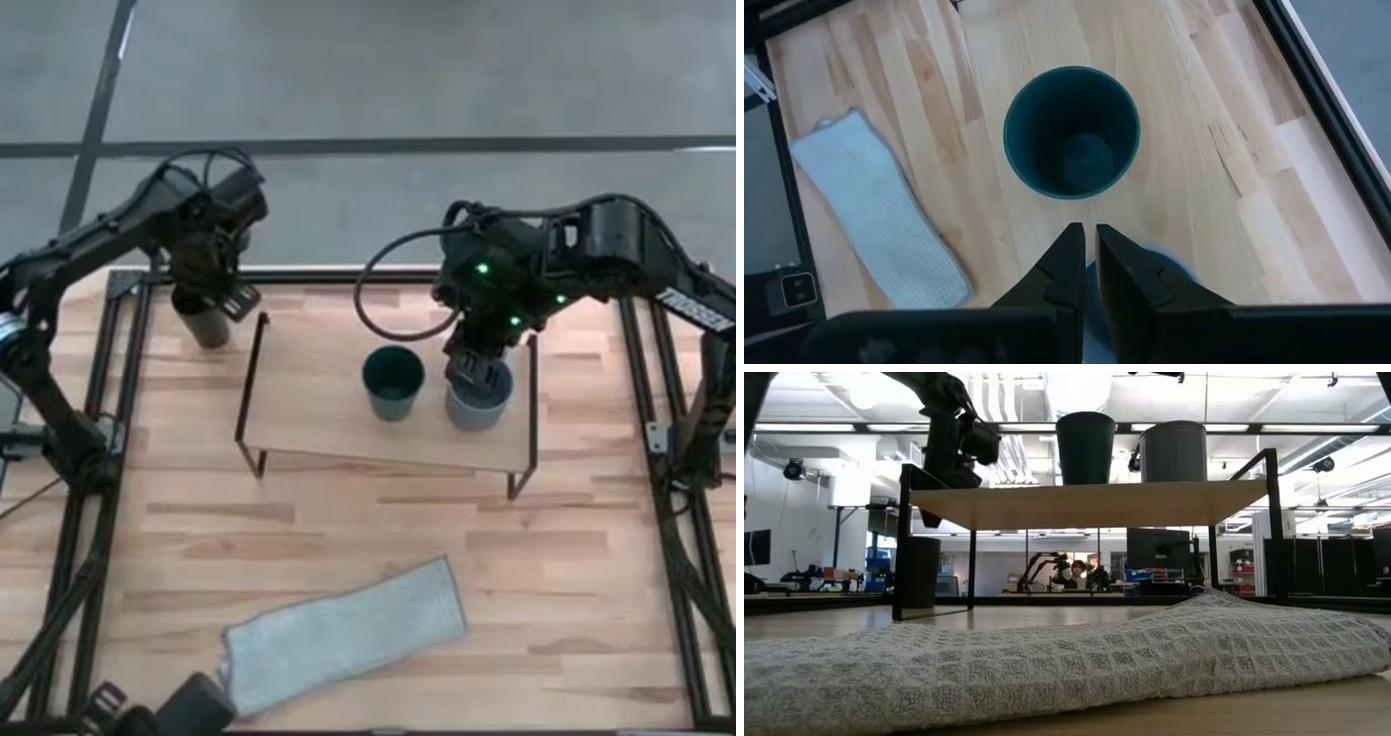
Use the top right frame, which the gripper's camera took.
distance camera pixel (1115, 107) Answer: 22.4 cm from the camera.
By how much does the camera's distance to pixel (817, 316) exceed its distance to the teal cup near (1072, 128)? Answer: My estimate is 17.1 cm.
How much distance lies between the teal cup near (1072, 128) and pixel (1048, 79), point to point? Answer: Roughly 8.9 cm in a straight line.
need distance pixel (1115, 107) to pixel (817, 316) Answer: Somewhere around 51.5 cm.
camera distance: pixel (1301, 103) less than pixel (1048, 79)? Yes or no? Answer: no
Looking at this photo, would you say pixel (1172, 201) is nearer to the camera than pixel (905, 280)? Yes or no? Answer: yes
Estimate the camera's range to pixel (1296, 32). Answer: The camera is 42.1 cm from pixel (1296, 32).
